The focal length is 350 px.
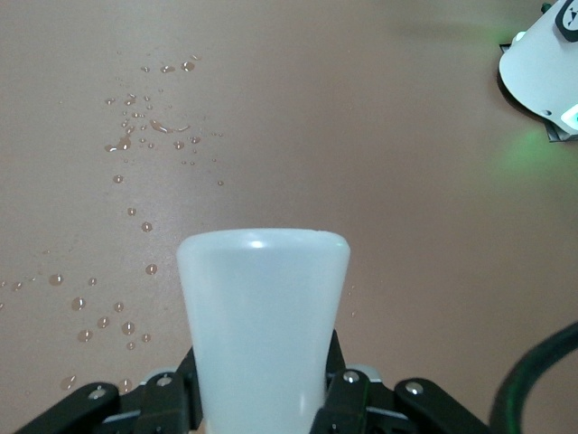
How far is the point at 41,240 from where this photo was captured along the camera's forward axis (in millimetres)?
324

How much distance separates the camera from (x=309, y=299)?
0.438 ft

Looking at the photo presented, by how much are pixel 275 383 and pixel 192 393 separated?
2.9 cm

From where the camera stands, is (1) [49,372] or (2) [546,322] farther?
(2) [546,322]

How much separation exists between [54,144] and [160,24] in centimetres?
21.3

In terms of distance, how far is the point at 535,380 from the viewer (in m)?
0.343

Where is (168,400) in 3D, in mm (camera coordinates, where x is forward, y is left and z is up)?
(104, 37, -55)

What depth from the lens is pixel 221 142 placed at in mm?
397

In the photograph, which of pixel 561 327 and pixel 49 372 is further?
pixel 561 327

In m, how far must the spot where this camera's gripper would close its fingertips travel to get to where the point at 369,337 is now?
0.200

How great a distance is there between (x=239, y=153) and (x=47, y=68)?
24.6 cm

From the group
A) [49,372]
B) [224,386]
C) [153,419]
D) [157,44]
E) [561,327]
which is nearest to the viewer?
[153,419]

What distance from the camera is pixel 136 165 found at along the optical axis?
0.369m

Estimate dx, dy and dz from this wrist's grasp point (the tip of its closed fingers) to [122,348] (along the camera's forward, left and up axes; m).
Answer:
(0.134, 0.134, -0.052)

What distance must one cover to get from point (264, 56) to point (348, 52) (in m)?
0.121

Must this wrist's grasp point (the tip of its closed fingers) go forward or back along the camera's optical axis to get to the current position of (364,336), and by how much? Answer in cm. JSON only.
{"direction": "forward", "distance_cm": 17.1}

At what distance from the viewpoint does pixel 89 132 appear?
376mm

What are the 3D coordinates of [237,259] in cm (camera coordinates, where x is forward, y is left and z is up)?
(12.9, 2.0, -1.5)

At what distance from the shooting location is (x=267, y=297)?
129mm

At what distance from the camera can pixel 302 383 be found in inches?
4.98

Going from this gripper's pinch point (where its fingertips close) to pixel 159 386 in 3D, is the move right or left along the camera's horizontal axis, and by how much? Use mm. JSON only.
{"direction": "left", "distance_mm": 32}

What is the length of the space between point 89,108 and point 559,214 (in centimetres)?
57.4

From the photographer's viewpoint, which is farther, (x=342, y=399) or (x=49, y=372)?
(x=49, y=372)

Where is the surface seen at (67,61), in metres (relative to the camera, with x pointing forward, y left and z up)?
(0.409, 0.264, 0.185)

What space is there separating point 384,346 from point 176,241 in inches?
8.88

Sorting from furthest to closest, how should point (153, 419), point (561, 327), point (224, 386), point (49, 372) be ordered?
point (561, 327) > point (49, 372) > point (224, 386) > point (153, 419)

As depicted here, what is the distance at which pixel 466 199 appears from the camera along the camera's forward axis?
0.419 meters
